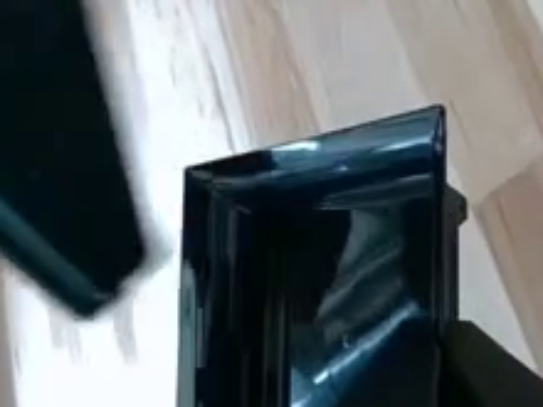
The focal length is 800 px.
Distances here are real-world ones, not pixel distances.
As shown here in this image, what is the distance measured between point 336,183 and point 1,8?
0.06 metres

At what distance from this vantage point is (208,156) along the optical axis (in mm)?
342

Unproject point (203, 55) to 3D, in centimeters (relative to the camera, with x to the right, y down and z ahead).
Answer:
(-2.8, -6.4, 35.8)

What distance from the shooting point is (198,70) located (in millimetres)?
357

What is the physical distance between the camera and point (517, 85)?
0.743ft

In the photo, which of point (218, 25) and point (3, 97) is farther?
point (218, 25)

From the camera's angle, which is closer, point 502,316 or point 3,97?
point 3,97

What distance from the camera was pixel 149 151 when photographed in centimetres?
38.0

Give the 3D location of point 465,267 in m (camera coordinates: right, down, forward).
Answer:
(0.058, 0.019, 0.232)

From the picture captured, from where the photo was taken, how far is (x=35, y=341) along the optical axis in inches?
17.19

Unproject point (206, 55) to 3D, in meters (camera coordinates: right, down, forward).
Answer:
(-0.027, -0.064, 0.356)

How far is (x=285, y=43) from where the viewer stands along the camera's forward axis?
0.31 meters

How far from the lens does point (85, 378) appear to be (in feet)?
1.29

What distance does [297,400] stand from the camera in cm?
13.6

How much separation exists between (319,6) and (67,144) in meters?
0.20

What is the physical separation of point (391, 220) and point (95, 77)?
5.0 cm

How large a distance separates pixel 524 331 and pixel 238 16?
0.626 feet

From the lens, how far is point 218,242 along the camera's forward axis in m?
0.14

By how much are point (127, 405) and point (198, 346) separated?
0.24 m

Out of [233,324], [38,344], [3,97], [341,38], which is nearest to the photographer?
[3,97]

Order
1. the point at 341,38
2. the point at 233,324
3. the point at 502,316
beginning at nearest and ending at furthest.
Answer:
the point at 233,324, the point at 502,316, the point at 341,38

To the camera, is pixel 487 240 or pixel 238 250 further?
pixel 487 240

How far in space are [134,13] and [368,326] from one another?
1.035ft
